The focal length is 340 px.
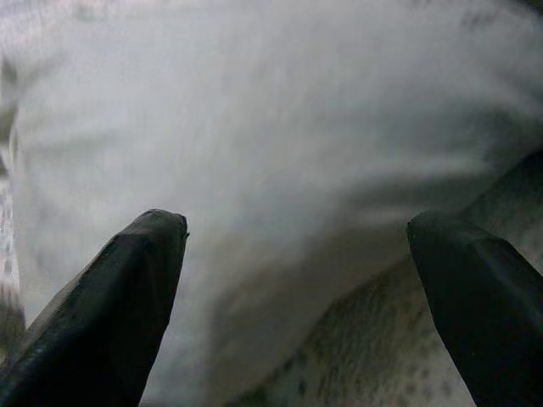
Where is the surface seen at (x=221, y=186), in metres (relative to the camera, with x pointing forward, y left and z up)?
(0.147, 0.021, 0.006)

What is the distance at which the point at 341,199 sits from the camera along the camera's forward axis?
159mm

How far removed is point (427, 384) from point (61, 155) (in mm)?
290

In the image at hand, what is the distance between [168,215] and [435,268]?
71 millimetres

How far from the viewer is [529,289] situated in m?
0.061

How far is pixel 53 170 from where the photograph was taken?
0.191 meters

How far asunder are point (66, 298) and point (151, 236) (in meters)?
0.020

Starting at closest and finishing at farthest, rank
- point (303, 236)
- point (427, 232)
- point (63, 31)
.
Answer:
point (427, 232), point (303, 236), point (63, 31)

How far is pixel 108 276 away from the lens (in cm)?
6.3

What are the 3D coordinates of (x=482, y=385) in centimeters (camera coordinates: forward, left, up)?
(7.0, -4.3, -3.7)

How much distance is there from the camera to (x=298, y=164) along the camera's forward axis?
0.158 m

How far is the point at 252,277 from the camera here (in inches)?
5.53

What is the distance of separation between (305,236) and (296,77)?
88 millimetres

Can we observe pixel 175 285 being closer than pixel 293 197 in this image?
Yes

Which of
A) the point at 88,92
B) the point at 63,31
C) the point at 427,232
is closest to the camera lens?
the point at 427,232

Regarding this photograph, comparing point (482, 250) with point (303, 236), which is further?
point (303, 236)

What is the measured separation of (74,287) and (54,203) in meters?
0.145

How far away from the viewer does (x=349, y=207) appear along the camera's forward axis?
0.161m

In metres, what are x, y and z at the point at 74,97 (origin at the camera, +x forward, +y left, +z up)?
(0.201, 0.115, 0.060)

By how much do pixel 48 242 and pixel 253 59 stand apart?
0.145m

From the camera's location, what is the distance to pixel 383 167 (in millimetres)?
178

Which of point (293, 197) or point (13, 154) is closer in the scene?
point (293, 197)

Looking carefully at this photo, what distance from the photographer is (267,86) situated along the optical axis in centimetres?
17.8
